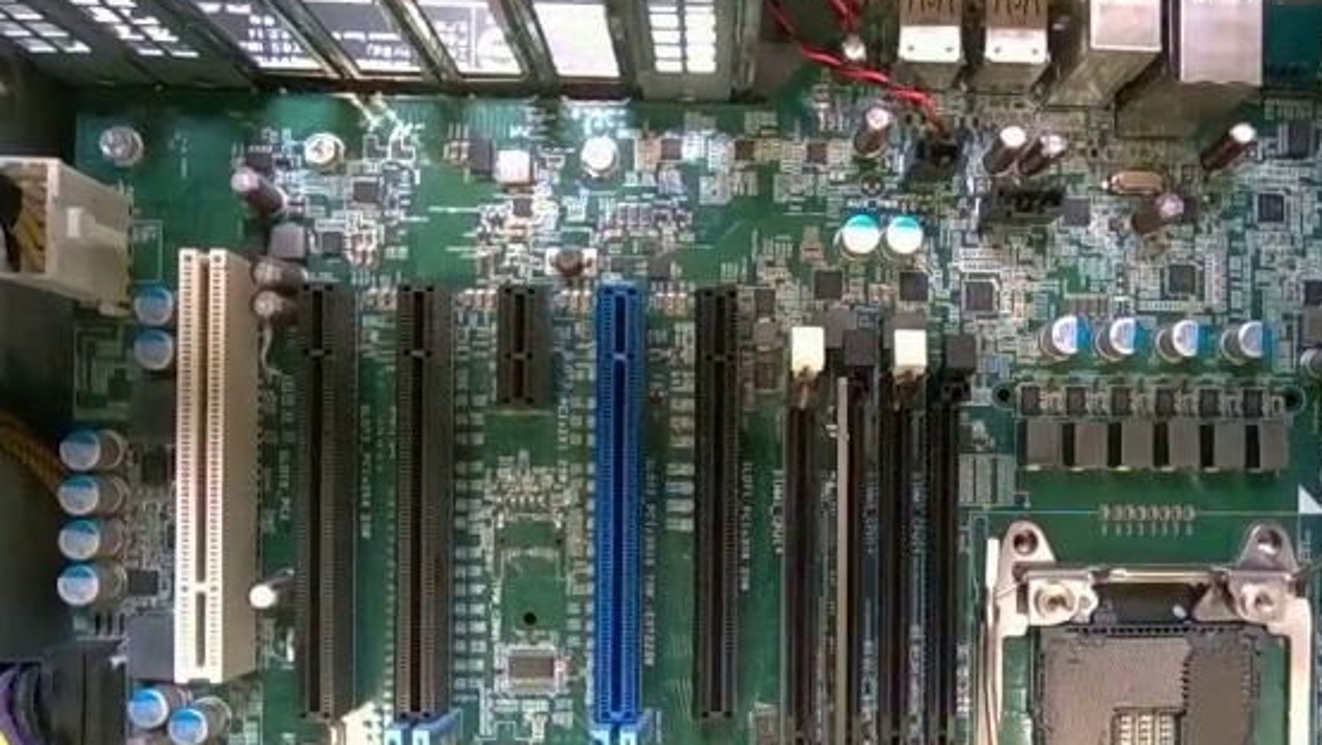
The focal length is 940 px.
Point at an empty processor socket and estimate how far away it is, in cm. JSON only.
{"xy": [1146, 722], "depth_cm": 20.7}
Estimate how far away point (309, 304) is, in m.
0.189
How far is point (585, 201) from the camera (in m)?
0.203
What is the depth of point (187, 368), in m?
0.183
